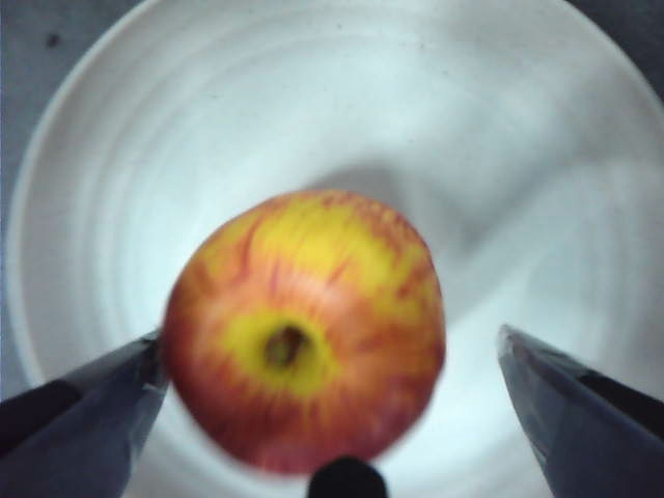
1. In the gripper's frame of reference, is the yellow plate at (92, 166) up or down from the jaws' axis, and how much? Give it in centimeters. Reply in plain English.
The gripper's vertical error to the yellow plate at (92, 166), expressed in its own frame, is 4.4 cm up.
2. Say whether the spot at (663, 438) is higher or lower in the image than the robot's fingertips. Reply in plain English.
The spot at (663, 438) is lower in the image.
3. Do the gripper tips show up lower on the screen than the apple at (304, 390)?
No.
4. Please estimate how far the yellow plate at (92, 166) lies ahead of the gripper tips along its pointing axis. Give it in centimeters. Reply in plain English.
Moving straight along its axis, the tool tip reaches the level of the yellow plate at (92, 166) after 2.5 cm.
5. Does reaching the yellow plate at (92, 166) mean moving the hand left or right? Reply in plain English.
In the photo, the yellow plate at (92, 166) is found to the left of the gripper.
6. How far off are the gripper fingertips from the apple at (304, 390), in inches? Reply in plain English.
The gap between the jaw tips and the apple at (304, 390) is about 1.5 in.
